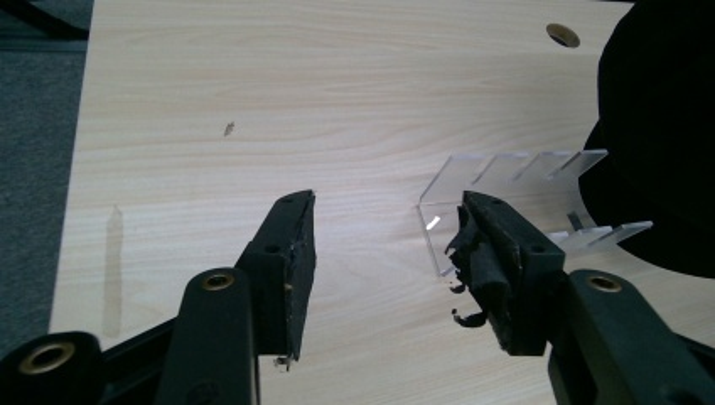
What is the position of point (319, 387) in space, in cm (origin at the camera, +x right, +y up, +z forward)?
(-2.4, -11.6, 23.0)

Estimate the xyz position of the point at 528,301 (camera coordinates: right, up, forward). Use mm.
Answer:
(35, -20, 74)

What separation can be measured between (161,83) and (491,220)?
0.322m

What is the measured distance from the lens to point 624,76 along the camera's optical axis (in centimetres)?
24.4

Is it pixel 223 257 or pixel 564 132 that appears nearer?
pixel 223 257

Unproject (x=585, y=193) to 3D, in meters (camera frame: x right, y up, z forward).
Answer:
(0.203, 0.009, 0.323)

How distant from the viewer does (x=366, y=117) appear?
0.346m

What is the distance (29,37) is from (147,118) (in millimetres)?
1129

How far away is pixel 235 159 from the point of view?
29.5 cm

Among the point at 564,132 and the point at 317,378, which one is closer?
the point at 317,378

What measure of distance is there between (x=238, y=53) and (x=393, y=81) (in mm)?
155

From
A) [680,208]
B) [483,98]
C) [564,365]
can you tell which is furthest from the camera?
[483,98]

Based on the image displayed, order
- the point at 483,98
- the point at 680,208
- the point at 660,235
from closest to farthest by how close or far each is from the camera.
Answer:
the point at 680,208, the point at 660,235, the point at 483,98

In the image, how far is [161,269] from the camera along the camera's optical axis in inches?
9.61

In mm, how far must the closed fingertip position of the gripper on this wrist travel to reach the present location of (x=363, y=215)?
182

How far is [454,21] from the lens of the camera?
456 mm

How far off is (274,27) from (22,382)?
0.388m

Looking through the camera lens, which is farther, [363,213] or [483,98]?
[483,98]

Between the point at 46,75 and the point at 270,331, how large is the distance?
1.288 m

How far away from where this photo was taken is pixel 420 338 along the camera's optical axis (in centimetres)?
25.8

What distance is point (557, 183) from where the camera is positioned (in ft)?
1.140

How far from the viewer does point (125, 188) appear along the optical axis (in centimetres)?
26.5

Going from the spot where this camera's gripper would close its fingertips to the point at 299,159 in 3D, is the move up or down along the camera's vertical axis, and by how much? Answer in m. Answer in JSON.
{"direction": "up", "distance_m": 0.044}

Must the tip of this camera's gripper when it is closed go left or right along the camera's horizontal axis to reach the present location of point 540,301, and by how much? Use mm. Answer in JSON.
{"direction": "right", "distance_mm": 28}

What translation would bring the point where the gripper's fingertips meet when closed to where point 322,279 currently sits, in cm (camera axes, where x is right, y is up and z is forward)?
(-3.5, -4.7, 15.0)

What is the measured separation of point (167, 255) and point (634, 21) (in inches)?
13.88

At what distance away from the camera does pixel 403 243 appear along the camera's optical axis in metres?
0.291
